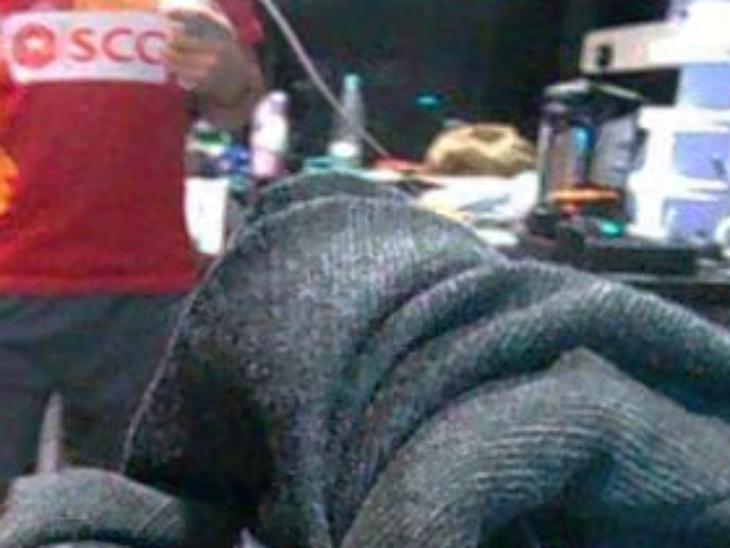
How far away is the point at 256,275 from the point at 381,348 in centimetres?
1.4

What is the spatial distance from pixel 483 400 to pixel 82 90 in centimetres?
124.4

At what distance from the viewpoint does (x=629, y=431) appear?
0.294 ft

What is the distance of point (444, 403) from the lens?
0.283ft

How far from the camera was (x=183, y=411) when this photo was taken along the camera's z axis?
101mm

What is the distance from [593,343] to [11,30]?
125.5cm

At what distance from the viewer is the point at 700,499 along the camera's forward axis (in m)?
0.09

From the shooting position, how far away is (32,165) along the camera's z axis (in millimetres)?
1264

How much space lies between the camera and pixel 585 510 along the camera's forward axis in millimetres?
87

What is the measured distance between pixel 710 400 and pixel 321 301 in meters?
0.04

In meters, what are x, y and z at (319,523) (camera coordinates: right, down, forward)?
(-0.004, 0.020, 0.083)

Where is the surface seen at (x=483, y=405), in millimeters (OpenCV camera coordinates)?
(9, 11, 85)

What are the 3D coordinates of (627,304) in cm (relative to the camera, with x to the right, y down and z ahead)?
(2.3, 0.3, 9.9)

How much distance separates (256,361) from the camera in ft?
0.30

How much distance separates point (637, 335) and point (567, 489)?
0.02 m

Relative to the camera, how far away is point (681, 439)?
0.311 ft

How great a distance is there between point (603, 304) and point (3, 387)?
128.8cm

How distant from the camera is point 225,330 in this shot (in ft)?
0.31
